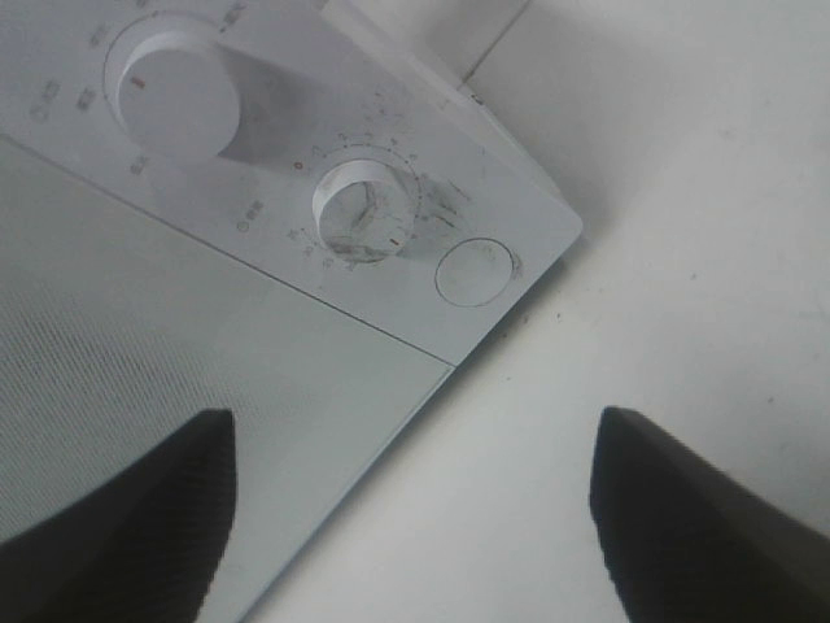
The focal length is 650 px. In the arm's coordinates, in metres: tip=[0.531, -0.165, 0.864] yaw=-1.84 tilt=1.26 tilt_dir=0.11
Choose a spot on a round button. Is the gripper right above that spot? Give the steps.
Round button: at (474, 273)
Where the gripper would land: (753, 597)
Gap right in the picture ≈ -0.054 m
Gap up in the picture ≈ 0.135 m
Picture right, in the arm's axes = (cos(yaw), sin(yaw)) = (cos(-1.84), sin(-1.84)) = (-0.266, -0.964)
Picture up, in the arm's axes = (-sin(yaw), cos(yaw)) = (0.964, -0.266)
Move = gap right · picture right + gap up · picture up = -0.054 · (-0.266, -0.964) + 0.135 · (0.964, -0.266) = (0.145, 0.016) m
Target = tip + move = (0.531, -0.165) + (0.145, 0.016) = (0.676, -0.149) m
Distance to move = √(0.145² + 0.016²) = 0.146 m
Lined up (within 0.02 m)? 0.146 ≥ 0.02, so no
